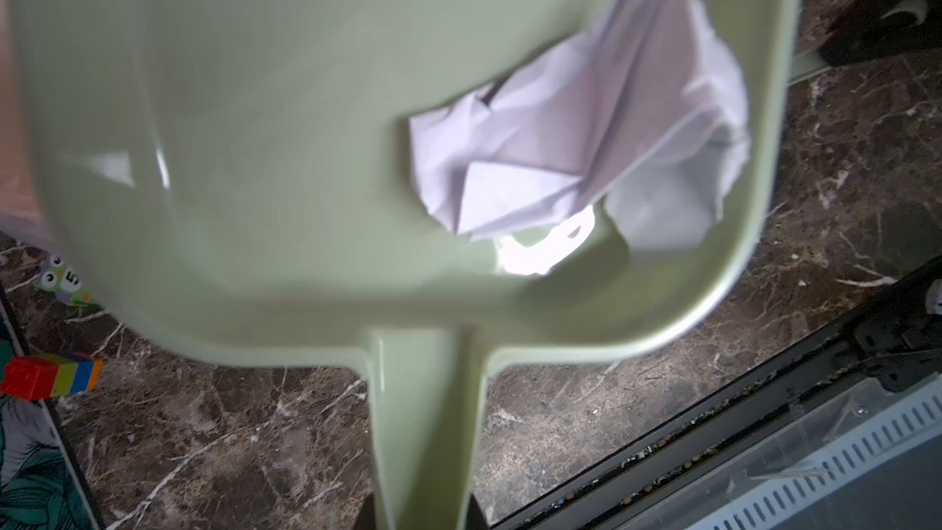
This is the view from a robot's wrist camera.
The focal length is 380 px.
Would the red-blue-yellow block at 45,375 go between two walls 20 mm apart? (Y/N) N.
What depth does the camera see the red-blue-yellow block at 45,375 at? The camera is 365 mm from the red-blue-yellow block at 45,375.
